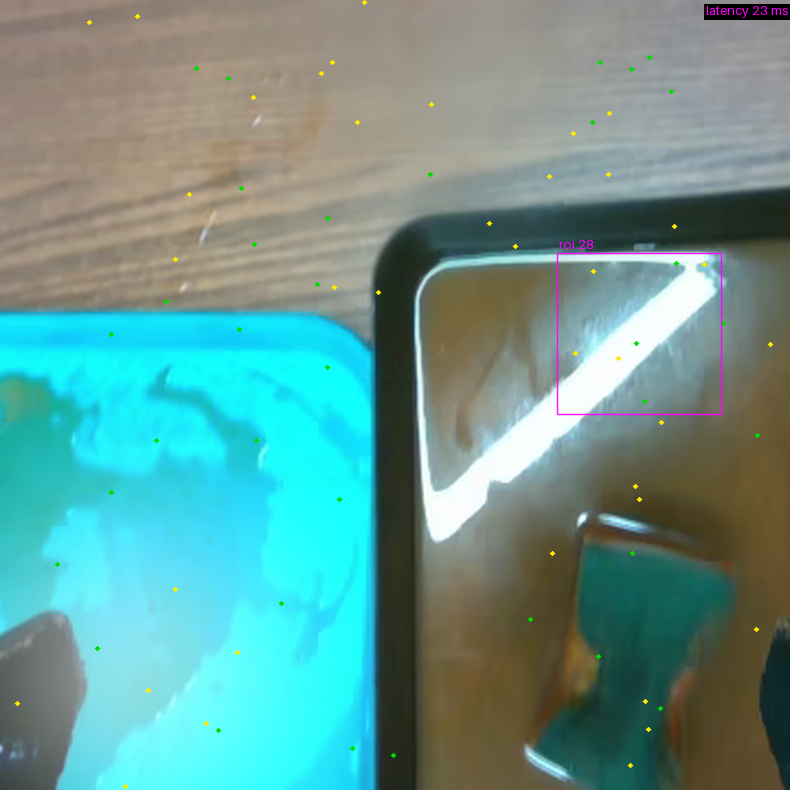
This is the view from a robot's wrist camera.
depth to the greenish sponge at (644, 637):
0.254 m
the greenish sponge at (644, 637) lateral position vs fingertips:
0.081 m to the right
